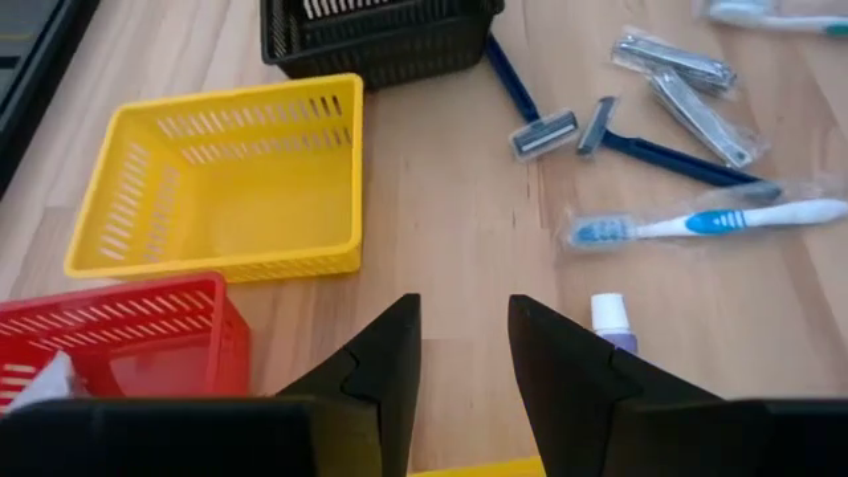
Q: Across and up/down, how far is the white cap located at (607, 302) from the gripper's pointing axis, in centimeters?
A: right by 7.9, down by 4.5
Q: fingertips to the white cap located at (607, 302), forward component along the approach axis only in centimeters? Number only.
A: 9.4
